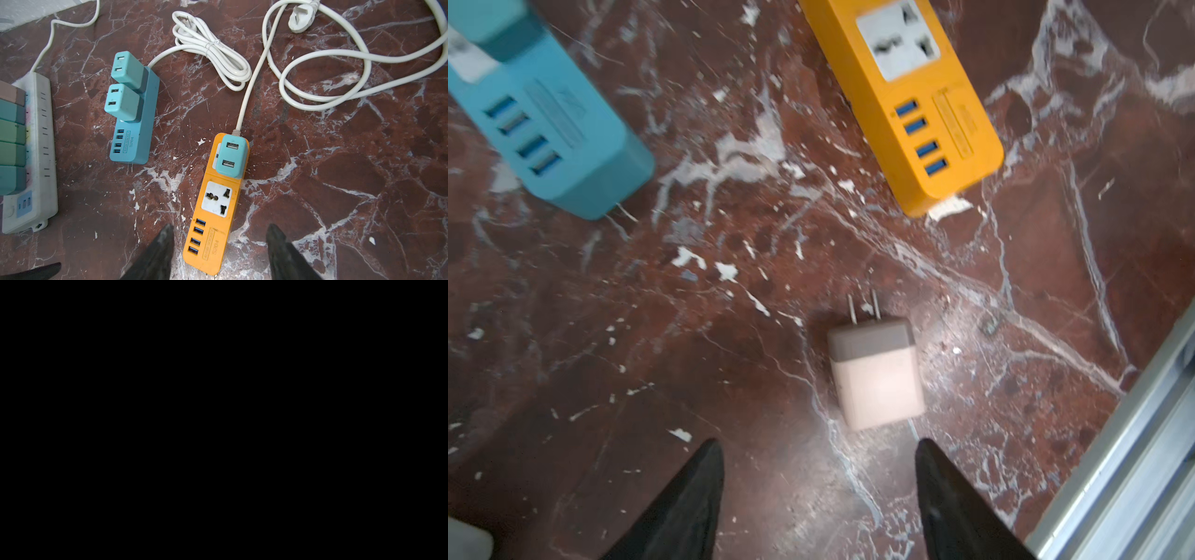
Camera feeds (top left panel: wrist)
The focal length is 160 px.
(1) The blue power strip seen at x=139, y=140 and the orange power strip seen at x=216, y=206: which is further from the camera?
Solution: I think the blue power strip.
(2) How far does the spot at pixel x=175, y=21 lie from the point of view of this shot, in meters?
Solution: Estimated at 0.275 m.
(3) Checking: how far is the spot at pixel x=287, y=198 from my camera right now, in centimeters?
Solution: About 21.3 cm from the camera.
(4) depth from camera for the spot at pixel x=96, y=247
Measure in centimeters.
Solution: Somewhere near 25.6 cm.
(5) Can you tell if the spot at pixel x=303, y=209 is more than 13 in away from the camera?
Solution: No.
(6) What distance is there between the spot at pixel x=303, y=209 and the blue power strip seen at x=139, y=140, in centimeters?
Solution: roughly 25.6 cm
